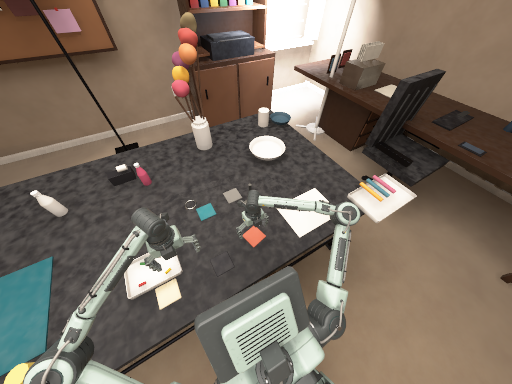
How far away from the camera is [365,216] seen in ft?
6.39

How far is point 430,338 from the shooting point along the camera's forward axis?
4.336 feet

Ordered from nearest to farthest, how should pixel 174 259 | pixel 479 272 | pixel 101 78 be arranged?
pixel 174 259, pixel 479 272, pixel 101 78

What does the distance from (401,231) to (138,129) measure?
11.771 feet

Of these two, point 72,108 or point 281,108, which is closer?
point 72,108

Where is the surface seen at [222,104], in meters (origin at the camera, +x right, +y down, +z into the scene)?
(-0.468, -1.223, 2.639)

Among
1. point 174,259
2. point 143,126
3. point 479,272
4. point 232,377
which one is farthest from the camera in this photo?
point 143,126

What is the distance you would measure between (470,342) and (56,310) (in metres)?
2.43

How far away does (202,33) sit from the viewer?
235.1 centimetres

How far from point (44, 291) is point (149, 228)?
2.715 feet

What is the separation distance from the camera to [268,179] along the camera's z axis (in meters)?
1.24

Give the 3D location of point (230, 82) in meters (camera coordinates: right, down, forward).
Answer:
(-0.336, -1.443, 2.488)

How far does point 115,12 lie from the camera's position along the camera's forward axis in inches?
81.24

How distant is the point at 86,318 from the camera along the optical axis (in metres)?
0.41

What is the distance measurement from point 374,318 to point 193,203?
153.6 cm

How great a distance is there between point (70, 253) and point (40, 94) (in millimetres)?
2507

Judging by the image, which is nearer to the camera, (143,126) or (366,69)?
(366,69)

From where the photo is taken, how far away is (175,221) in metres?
1.03

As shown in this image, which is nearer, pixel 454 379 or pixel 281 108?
pixel 454 379

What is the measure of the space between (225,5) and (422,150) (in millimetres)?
2578

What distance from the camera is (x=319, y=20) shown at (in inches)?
119.58

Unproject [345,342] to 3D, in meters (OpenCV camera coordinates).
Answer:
(0.616, 1.035, 1.299)

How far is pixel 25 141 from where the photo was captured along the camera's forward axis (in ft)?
7.88
